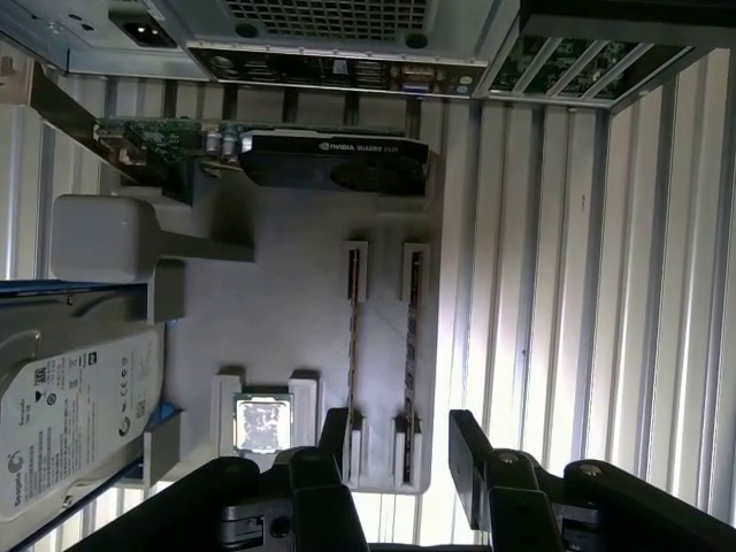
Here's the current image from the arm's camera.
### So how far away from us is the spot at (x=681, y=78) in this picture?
0.281 metres

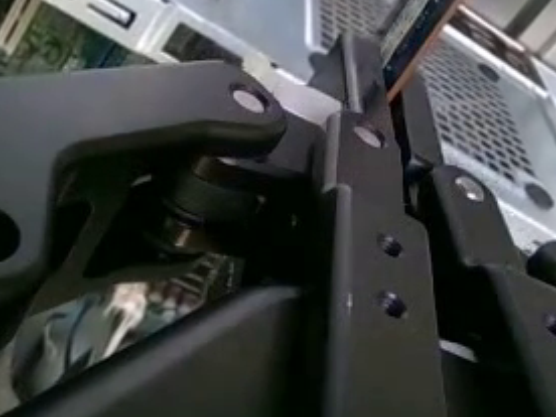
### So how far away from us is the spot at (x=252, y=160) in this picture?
0.107 metres

